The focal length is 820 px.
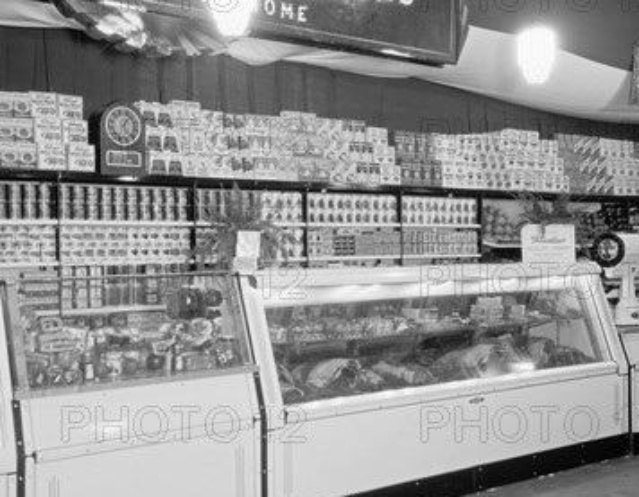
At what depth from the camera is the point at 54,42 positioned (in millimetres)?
5395

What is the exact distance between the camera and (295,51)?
577 cm

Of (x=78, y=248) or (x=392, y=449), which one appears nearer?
(x=392, y=449)

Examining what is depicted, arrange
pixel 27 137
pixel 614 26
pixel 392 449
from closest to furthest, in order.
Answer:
1. pixel 392 449
2. pixel 27 137
3. pixel 614 26

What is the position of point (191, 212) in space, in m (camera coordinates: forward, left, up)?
(5.85, 0.92, 0.26)

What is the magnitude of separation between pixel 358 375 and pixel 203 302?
973mm

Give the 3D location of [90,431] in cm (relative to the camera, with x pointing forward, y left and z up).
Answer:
(316, 90, -72)

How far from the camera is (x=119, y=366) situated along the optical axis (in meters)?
3.45

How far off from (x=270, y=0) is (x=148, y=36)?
3.30ft

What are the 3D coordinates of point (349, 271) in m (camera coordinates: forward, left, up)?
(4.16, -0.14, -0.12)

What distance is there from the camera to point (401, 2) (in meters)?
5.34

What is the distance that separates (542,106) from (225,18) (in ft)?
14.3

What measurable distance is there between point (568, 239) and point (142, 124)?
2812mm

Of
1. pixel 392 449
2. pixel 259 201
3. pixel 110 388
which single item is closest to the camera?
pixel 110 388

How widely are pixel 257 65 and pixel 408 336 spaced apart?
2667mm

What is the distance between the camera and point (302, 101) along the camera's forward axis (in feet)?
22.3

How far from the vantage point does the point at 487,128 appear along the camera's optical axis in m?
8.16

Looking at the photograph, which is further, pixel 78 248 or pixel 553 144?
pixel 553 144

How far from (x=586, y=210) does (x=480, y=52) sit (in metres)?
2.66

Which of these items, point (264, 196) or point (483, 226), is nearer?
point (264, 196)

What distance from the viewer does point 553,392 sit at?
4840 mm

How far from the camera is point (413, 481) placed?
13.8 feet

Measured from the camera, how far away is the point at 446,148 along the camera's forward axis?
7.22 meters
